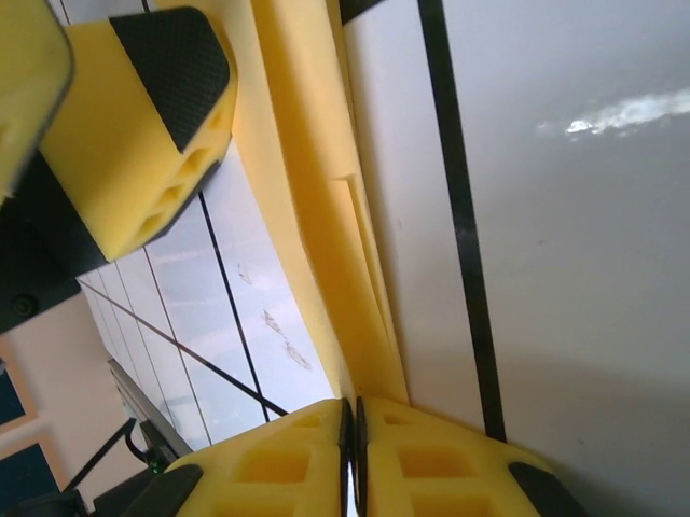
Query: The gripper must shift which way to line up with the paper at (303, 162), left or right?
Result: Going by the photo, left.
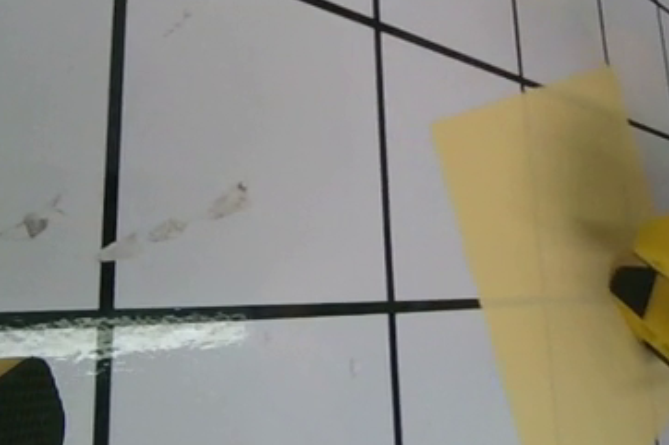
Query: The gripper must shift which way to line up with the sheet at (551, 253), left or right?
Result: Going by the photo, right.
